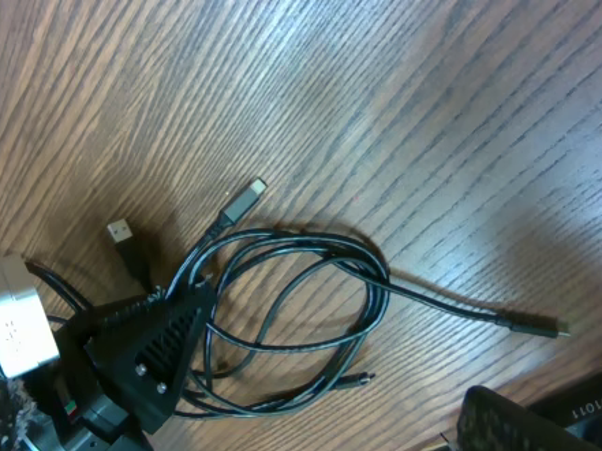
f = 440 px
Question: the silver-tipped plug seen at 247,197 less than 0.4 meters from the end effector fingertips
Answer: yes

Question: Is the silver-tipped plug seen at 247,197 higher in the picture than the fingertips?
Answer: yes

